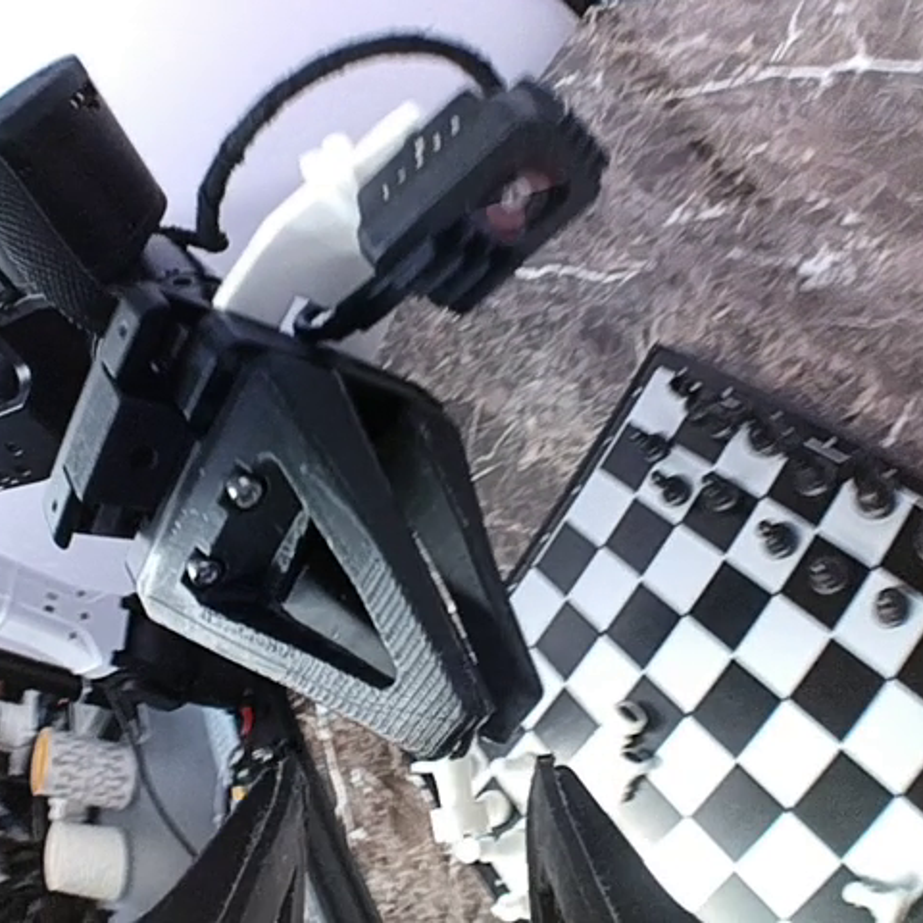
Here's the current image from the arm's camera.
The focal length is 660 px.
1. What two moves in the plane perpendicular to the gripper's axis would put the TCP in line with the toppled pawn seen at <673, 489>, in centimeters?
The sideways and vertical offset from the gripper's axis to the toppled pawn seen at <673, 489> is 12.2 cm to the right and 5.2 cm down.
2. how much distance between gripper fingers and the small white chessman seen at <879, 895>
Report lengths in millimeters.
About 203 mm.
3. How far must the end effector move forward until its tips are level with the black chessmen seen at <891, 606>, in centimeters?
The black chessmen seen at <891, 606> is 9.6 cm ahead.
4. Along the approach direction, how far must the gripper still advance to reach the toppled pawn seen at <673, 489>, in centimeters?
Still 20.2 cm.
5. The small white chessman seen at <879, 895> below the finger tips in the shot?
Yes.
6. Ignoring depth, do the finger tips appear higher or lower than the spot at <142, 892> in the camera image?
In the camera image, the finger tips appear higher than the spot at <142, 892>.
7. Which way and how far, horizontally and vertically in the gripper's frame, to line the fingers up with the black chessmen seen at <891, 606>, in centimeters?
The sideways and vertical offset from the gripper's axis to the black chessmen seen at <891, 606> is 17.9 cm to the right and 4.8 cm down.
